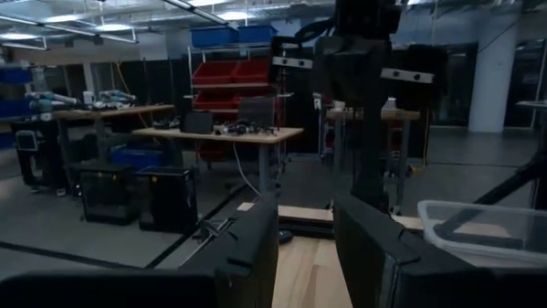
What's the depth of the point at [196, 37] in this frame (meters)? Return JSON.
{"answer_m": 3.66}

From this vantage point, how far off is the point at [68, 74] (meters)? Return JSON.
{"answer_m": 5.04}

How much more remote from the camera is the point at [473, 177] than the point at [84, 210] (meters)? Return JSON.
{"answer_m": 0.62}

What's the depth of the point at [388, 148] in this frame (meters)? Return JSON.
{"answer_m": 3.37}

